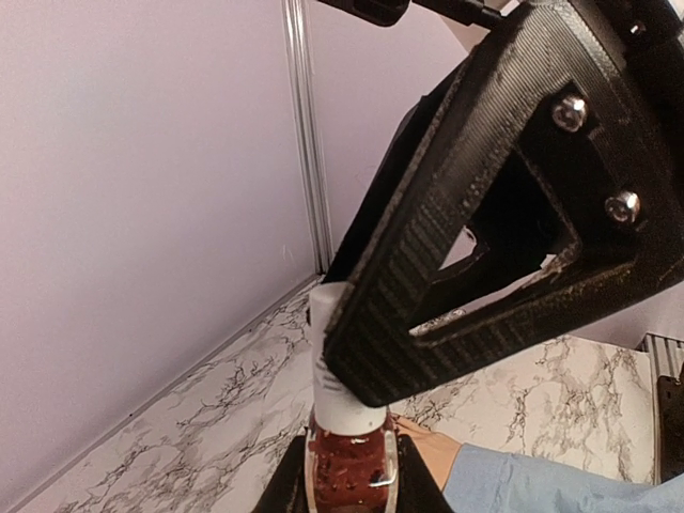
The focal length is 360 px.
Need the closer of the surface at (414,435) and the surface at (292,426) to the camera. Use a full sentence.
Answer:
Between the surface at (414,435) and the surface at (292,426), the one more in the foreground is the surface at (414,435).
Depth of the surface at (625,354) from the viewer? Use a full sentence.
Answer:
In camera coordinates, the surface at (625,354) has a depth of 477mm.
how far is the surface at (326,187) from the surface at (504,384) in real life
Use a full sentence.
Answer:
The surface at (326,187) lies at a distance from the surface at (504,384) of about 538mm.
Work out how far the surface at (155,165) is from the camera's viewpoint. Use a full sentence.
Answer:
The scene depth at the surface at (155,165) is 484mm.
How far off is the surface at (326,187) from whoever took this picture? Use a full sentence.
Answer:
Looking through the camera, the surface at (326,187) is about 783mm away.
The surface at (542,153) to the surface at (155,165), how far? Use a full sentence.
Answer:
Measured point to point, the surface at (542,153) and the surface at (155,165) are 553mm apart.
